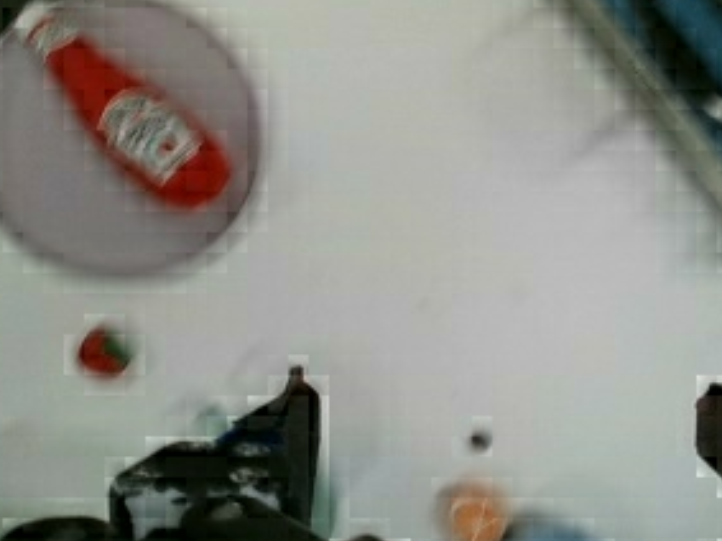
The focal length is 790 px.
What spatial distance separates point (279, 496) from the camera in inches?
4.38

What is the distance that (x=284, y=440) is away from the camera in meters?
0.126

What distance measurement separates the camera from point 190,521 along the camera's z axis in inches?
3.99

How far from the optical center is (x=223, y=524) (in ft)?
0.324

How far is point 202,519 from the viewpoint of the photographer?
10.0 centimetres
